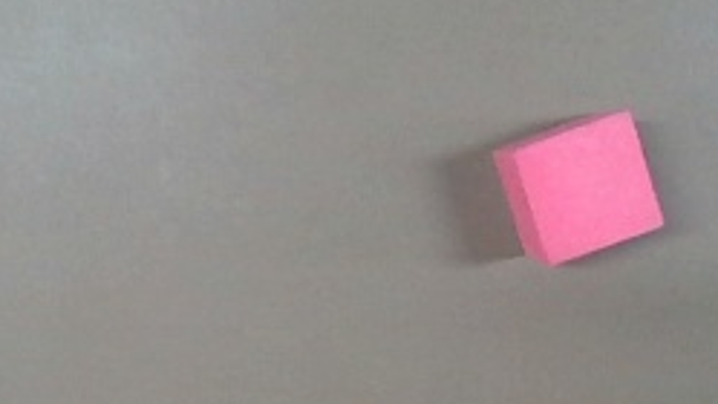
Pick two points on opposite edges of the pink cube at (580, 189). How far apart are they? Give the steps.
True size: about 6.1 cm
Edge pixels: (560, 129), (600, 250)
Size in pixels = sqrt((600 - 560)^2 + (250 - 129)^2) = 127 px
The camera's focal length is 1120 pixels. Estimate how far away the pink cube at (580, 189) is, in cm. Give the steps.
Depth = focal length * true size / size in pixels = 1120 * 6.1 / 127 = 53.8 cm
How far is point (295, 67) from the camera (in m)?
0.589
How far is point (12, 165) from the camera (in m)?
0.599
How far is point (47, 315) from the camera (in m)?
0.611
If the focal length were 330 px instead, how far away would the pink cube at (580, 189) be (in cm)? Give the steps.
Depth = focal length * true size / size in pixels = 330 * 6.1 / 127 = 15.9 cm
